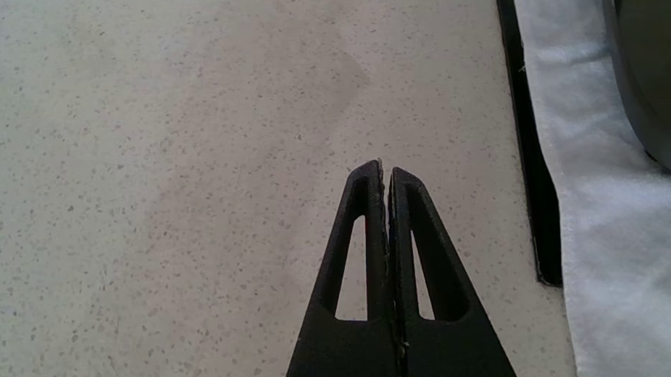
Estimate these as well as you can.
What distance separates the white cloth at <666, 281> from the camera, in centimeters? 31.0 centimeters, roughly.
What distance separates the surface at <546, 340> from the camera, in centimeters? 29.3 centimeters, roughly.
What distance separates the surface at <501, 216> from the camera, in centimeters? 34.2 centimeters, roughly.
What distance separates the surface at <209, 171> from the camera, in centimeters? 36.0 centimeters, roughly.
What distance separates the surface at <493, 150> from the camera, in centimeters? 37.8 centimeters, roughly.
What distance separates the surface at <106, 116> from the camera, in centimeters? 39.0 centimeters, roughly.
